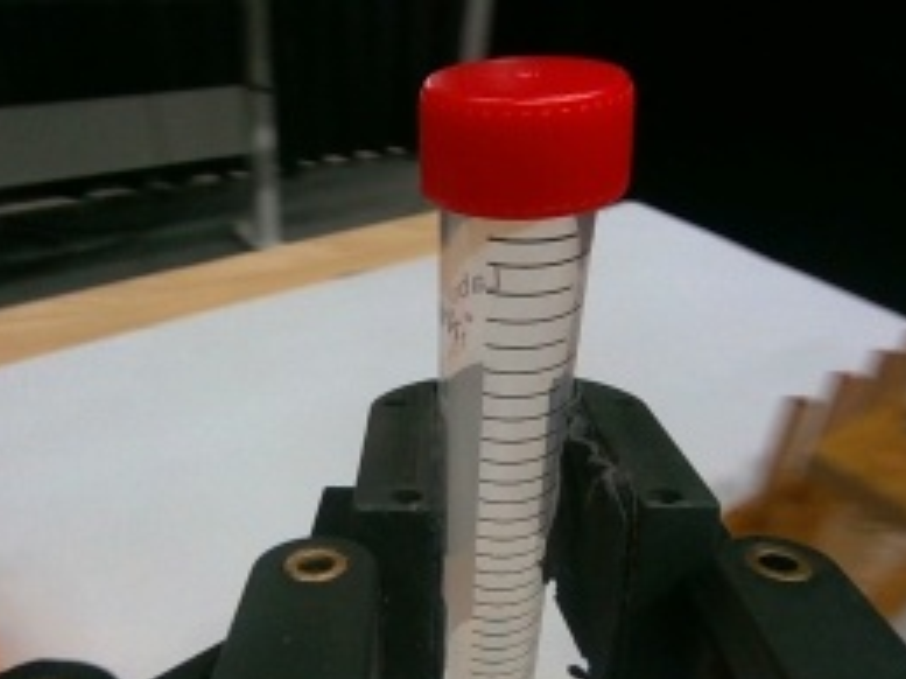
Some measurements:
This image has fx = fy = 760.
- sensor-to-red cap @ (x=526, y=117) distance: 0.058 m
- the red cap @ (x=526, y=117) width, estimated: 0.017 m
